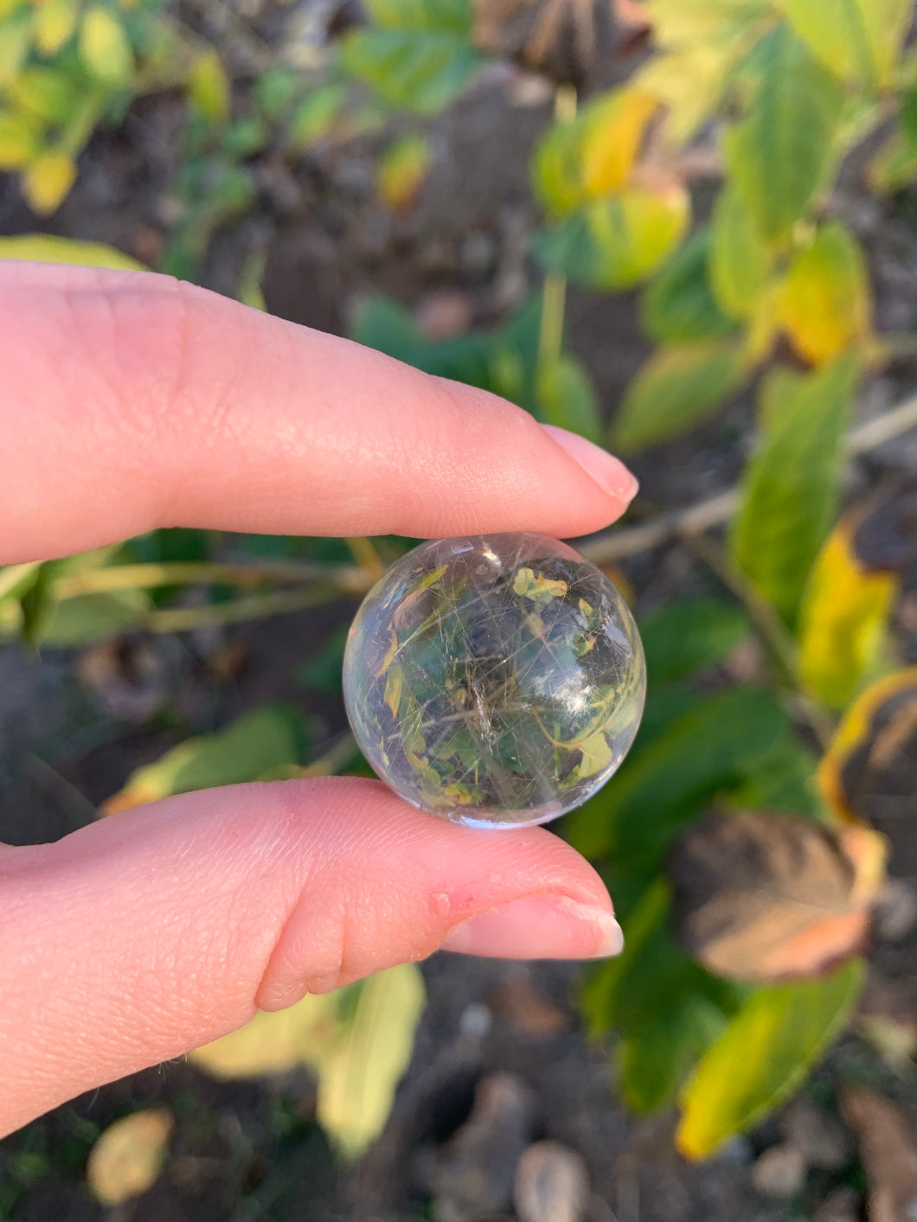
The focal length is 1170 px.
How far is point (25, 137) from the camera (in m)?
0.370
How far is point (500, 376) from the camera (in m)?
0.313
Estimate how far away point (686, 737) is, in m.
0.270
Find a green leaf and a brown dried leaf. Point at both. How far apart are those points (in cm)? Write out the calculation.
Green leaf: at (793, 487), depth ≈ 26.4 cm
Brown dried leaf: at (772, 895), depth ≈ 23.9 cm
Difference across the image ≈ 8.7 cm
Depth difference = 26.4 - 23.9 = 2.5 cm
Straight-line distance = sqrt(difference across the image^2 + depth difference^2) = sqrt(8.7^2 + 2.5^2) = 9.1 cm
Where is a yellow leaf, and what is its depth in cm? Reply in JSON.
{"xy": [842, 618], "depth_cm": 25.5}
